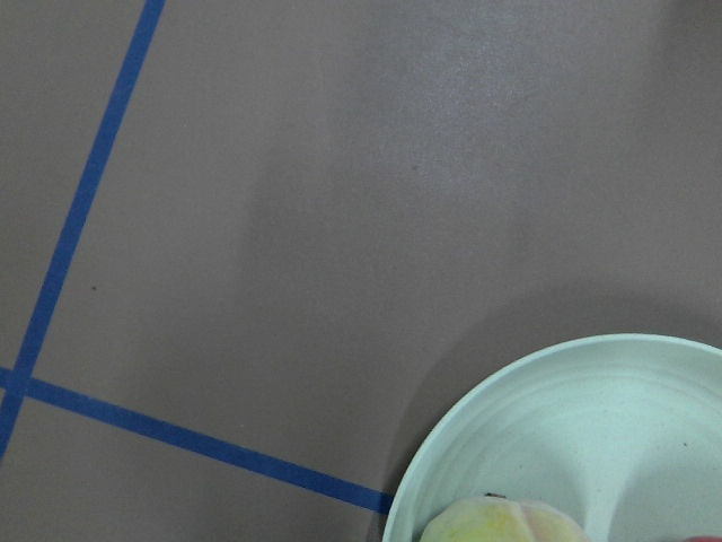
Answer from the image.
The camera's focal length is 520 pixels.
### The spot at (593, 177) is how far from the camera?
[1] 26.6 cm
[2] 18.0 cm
1

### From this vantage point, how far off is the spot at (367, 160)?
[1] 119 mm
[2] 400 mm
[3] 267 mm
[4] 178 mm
3

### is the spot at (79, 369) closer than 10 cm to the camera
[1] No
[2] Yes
1

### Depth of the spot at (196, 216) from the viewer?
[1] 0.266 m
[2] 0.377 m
1

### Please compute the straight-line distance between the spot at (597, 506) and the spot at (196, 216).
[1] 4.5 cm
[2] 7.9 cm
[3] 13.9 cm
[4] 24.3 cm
4

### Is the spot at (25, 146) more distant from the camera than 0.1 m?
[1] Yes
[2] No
1

